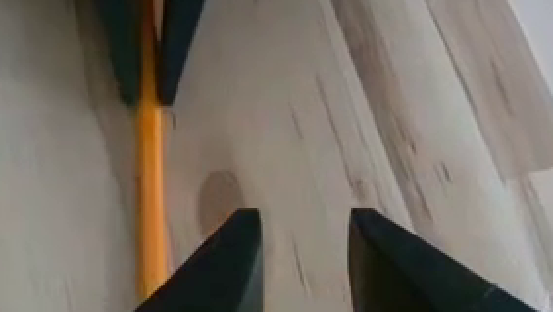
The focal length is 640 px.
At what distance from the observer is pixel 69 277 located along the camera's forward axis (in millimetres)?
178

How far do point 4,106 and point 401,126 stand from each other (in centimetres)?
13.5

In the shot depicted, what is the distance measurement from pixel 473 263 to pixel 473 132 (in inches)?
2.01

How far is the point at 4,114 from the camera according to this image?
18.8cm

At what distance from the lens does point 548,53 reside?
0.27 meters

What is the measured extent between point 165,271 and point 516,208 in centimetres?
13.2

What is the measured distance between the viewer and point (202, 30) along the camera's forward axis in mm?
221

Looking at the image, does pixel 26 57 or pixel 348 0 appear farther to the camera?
pixel 348 0

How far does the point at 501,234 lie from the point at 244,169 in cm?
9.7

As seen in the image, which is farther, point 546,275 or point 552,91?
point 552,91

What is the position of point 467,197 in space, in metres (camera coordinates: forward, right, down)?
(0.233, 0.069, 0.015)

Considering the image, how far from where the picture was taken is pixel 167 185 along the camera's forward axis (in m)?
0.20

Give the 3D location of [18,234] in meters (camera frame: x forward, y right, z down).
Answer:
(0.178, -0.073, 0.022)

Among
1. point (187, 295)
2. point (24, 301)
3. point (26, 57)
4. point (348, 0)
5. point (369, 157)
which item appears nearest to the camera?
point (187, 295)

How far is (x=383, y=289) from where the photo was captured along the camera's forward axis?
0.281 ft

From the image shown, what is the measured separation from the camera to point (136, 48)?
199 millimetres

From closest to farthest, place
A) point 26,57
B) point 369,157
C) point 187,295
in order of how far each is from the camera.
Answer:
point 187,295
point 26,57
point 369,157

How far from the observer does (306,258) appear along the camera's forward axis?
0.668 feet

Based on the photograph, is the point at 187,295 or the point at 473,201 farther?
the point at 473,201

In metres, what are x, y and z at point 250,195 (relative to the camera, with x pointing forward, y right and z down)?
(0.205, -0.009, 0.012)

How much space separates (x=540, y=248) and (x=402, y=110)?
70mm

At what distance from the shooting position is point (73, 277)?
17.8 cm

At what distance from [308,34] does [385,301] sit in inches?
6.42
